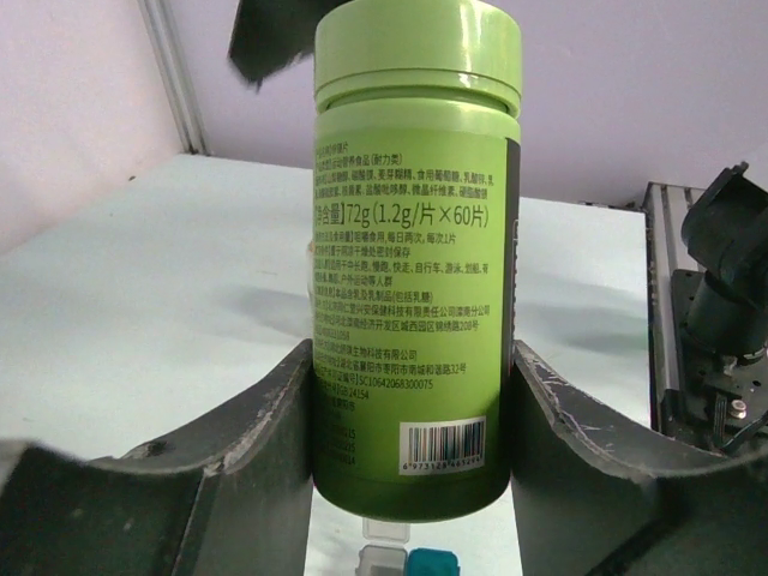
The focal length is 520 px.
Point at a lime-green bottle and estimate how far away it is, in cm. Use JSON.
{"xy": [417, 57], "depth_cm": 10.2}
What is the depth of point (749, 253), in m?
0.353
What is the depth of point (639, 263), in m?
0.558
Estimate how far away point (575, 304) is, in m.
0.507
